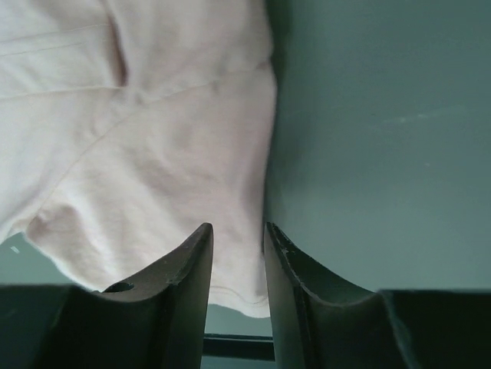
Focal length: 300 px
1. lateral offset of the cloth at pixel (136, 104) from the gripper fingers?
Looks like 5.0 cm left.
